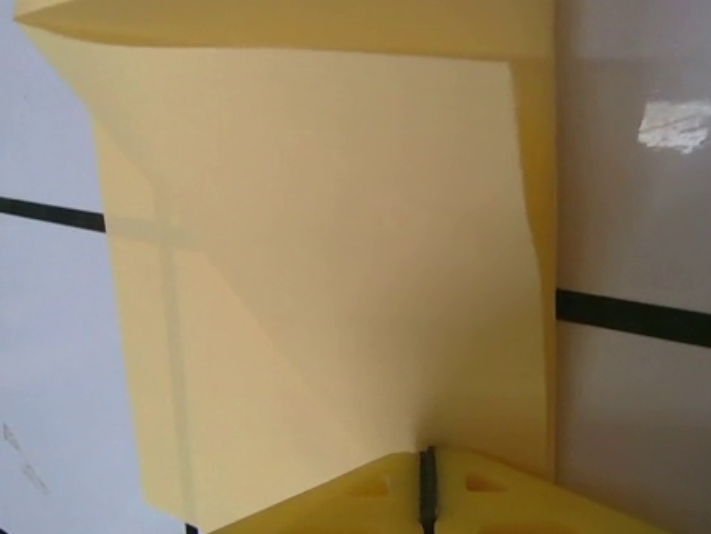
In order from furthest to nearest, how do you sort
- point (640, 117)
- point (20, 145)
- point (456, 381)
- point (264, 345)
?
1. point (20, 145)
2. point (264, 345)
3. point (456, 381)
4. point (640, 117)

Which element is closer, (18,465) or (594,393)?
(594,393)

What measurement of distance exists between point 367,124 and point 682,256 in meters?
0.04

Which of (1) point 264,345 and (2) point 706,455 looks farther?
(1) point 264,345

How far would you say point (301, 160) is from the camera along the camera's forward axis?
0.10m

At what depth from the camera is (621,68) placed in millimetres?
69

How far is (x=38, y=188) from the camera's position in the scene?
148 mm

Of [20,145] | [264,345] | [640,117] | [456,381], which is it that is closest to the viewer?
[640,117]

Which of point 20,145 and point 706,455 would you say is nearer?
point 706,455

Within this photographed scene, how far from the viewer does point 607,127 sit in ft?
0.23

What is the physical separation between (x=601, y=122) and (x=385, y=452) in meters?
0.06

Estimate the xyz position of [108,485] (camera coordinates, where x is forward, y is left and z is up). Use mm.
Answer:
(158, 57, -51)

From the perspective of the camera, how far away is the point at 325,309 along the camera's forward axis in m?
0.10

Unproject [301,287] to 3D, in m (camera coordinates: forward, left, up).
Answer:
(0.104, 0.008, -0.003)

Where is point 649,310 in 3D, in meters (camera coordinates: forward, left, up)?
(0.073, -0.034, -0.005)

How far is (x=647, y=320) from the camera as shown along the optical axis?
7.3 centimetres

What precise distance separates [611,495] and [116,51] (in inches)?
4.17

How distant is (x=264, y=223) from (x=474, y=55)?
0.04 m

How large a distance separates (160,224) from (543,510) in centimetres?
8.4

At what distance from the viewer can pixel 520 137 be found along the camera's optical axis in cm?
7.5

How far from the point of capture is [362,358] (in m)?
0.10

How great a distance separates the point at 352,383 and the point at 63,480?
0.348 feet

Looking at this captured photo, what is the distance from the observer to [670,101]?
0.07m
